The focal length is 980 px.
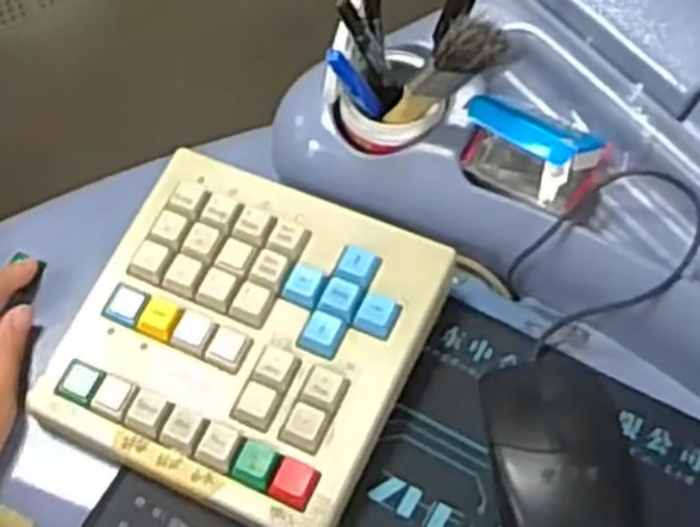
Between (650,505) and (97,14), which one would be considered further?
(97,14)

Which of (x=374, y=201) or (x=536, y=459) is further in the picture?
(x=374, y=201)

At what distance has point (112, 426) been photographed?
0.45 metres

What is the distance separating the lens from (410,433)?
0.47 m

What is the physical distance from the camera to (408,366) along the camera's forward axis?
1.561 ft

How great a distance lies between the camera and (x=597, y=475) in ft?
1.40

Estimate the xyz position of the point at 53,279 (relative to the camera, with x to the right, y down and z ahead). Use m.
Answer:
(-0.163, 0.009, 0.529)

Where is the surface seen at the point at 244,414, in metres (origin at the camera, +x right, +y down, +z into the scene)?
(-0.049, 0.069, 0.448)

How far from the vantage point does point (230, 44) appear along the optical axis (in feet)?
3.63

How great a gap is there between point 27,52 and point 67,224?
0.47m

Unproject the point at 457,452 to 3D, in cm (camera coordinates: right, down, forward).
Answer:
(5.0, 8.9, 46.7)

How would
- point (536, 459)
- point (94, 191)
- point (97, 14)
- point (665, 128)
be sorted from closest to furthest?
point (536, 459) → point (665, 128) → point (94, 191) → point (97, 14)

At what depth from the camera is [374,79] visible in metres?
0.50

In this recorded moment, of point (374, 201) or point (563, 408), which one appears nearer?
point (563, 408)

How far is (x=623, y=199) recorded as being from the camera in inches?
19.26

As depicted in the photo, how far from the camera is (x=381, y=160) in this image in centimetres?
52.2

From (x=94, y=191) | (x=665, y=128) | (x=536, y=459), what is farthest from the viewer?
(x=94, y=191)

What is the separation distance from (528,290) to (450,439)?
0.09 meters

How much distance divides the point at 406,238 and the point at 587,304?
97 millimetres

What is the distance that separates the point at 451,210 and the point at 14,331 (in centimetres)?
23.2

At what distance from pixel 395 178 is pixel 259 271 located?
93mm

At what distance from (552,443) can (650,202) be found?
130 mm

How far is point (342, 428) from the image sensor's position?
0.44 m
